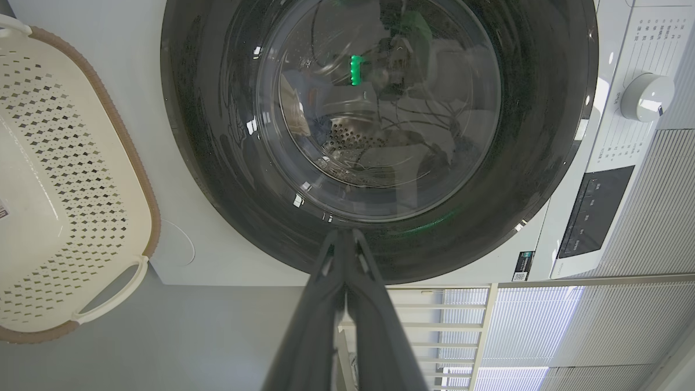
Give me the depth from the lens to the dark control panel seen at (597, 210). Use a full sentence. The scene depth at the dark control panel seen at (597, 210) is 373 mm.
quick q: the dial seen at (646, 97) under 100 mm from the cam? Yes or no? No
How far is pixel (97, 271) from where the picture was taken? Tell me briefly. The z-distance from the camera to pixel (97, 271) is 347 mm.
